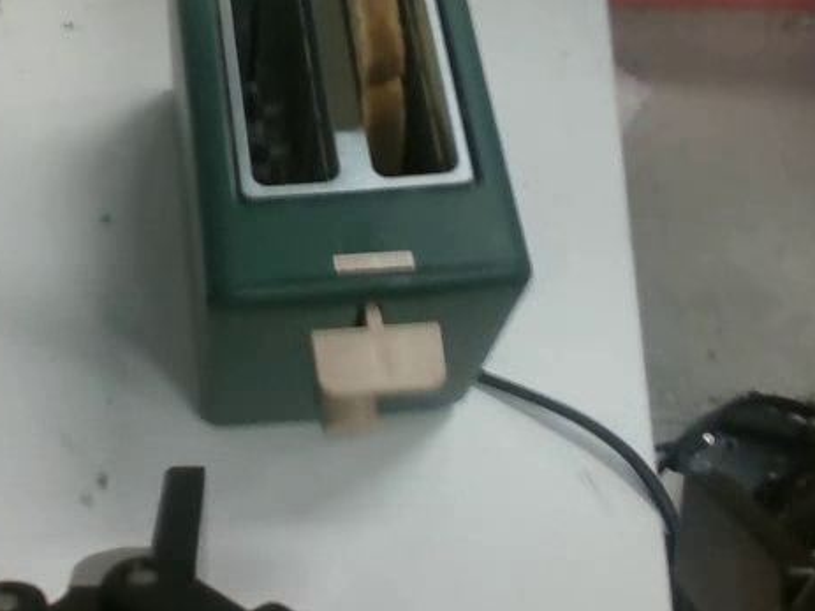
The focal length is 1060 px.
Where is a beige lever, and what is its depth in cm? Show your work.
Pixel: (377, 368)
Endpoints: (319, 383), (441, 333)
Apparent size = √((441 − 319)² + (383 − 333)²) = 132 px
True size ≈ 5.4 cm
Depth = focal length × true size ÷ apparent size = 1060 × 5.4 ÷ 132 = 43.4 cm
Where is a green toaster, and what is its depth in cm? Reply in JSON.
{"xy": [344, 219], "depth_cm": 42.2}
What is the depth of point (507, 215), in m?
0.424
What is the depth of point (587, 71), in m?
0.650
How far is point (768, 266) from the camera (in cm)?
125.8
